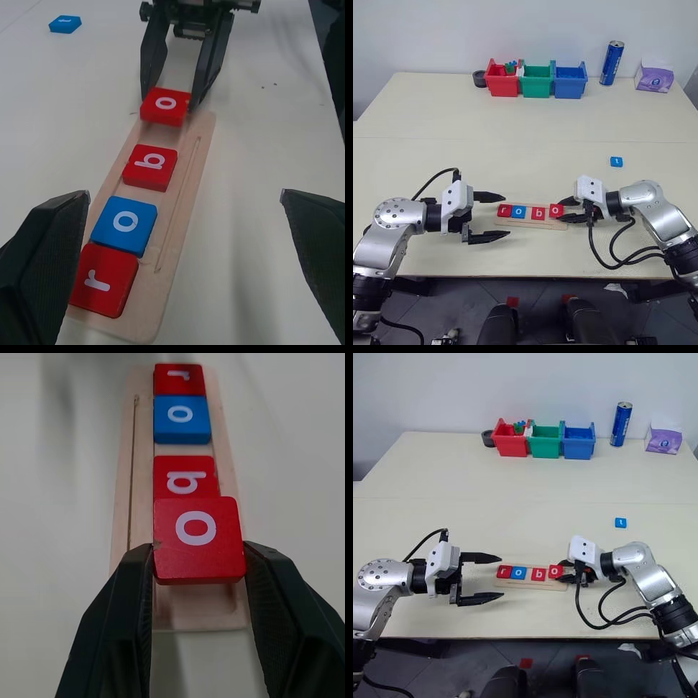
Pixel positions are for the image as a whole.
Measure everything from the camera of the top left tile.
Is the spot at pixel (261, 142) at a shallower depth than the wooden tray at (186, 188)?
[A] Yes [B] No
[B]
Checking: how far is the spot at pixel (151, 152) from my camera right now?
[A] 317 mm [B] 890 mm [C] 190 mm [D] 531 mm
[C]
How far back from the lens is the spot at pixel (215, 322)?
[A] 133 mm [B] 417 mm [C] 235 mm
[A]
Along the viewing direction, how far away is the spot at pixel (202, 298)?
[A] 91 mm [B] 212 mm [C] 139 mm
[C]
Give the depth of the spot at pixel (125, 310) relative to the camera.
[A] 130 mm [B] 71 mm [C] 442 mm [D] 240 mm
[A]
